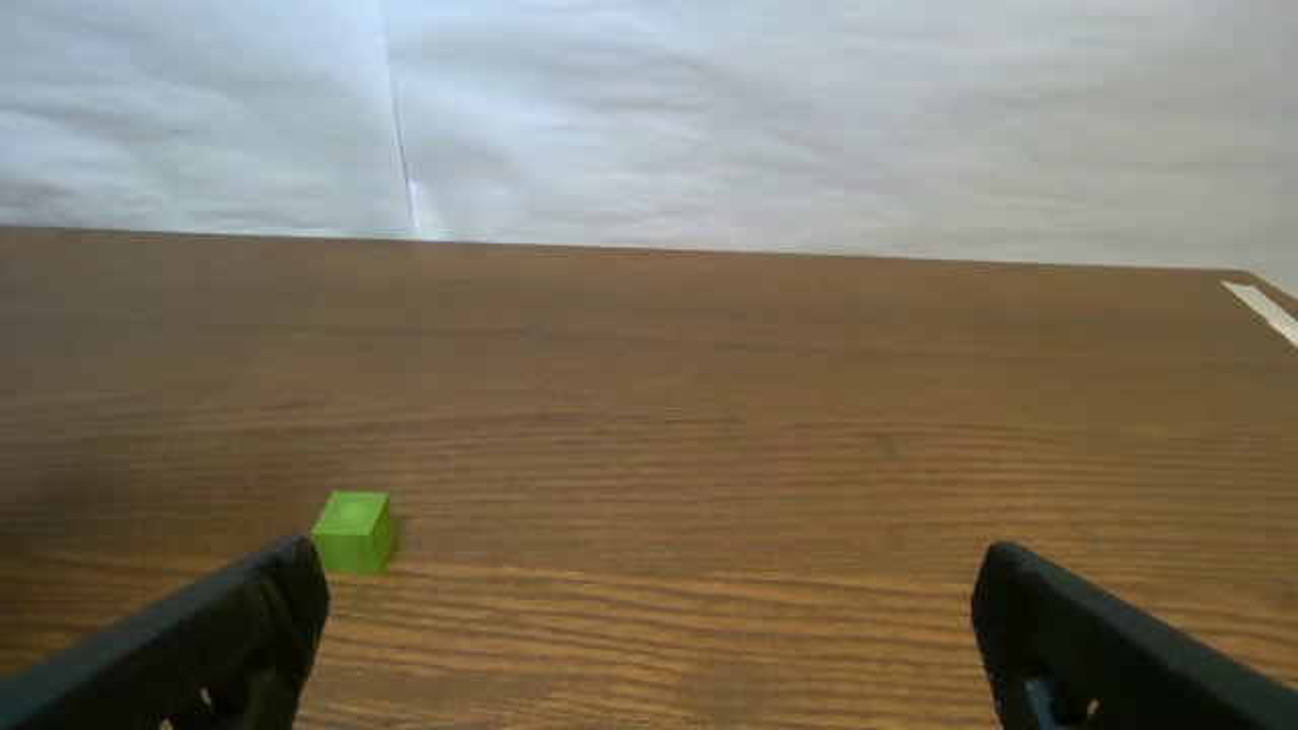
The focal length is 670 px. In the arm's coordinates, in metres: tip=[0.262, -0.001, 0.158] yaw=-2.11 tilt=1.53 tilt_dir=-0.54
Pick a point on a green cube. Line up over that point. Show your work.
Green cube: pixel (353, 532)
Going straight down, the gripper lands: below the picture
Offset right in the picture ≈ -0.130 m
Offset up in the picture ≈ 0.145 m
Picture right, in the arm's axes = (cos(yaw), sin(yaw)) = (cos(-2.11), sin(-2.11)) = (-0.513, -0.858)
Picture up, in the arm's axes = (-sin(yaw), cos(yaw)) = (0.858, -0.513)
Move = offset right · picture right + offset up · picture up = -0.130 · (-0.513, -0.858) + 0.145 · (0.858, -0.513) = (0.191, 0.037) m
Goal = tip + move = (0.262, -0.001) + (0.191, 0.037) = (0.453, 0.036) m
Length of the move = √(0.191² + 0.037²) = 0.195 m
Lined up to begin with (within 0.02 m)? 0.195 ≥ 0.02, so no
